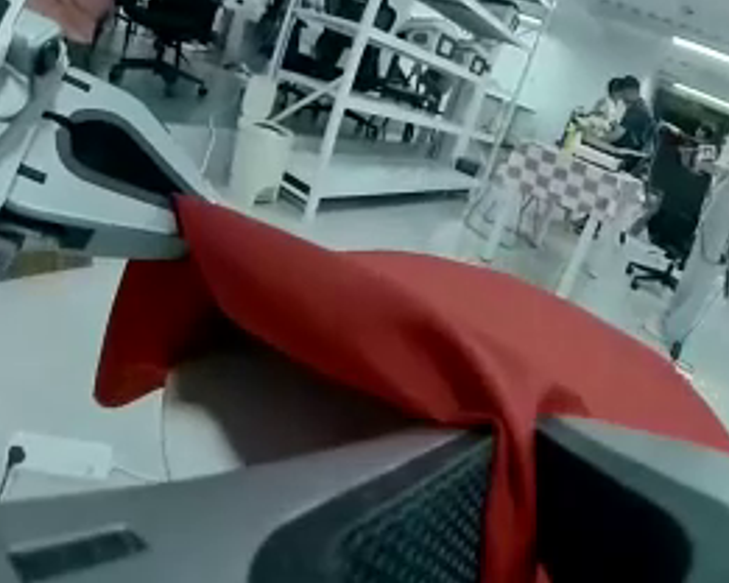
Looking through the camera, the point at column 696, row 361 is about 6.0ft away.
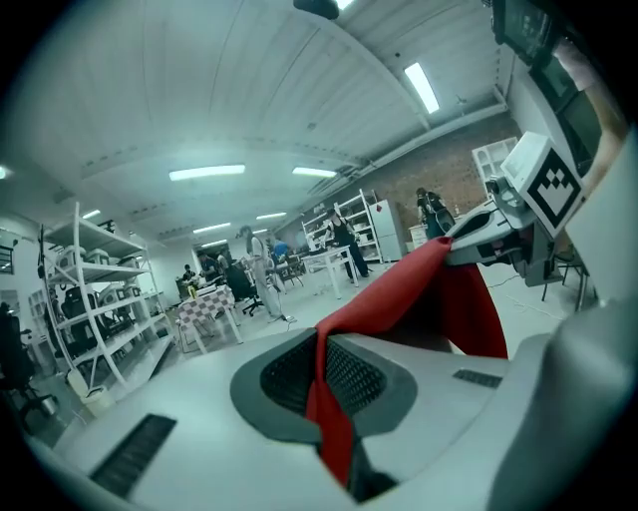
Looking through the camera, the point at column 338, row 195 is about 16.2ft away.
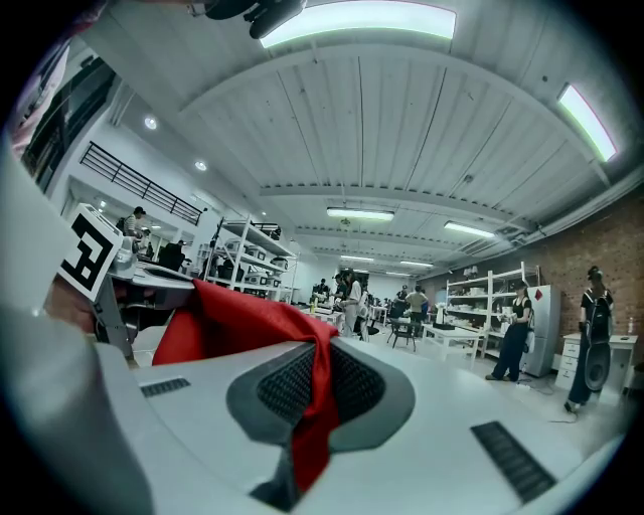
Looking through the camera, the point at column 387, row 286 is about 16.9ft away.
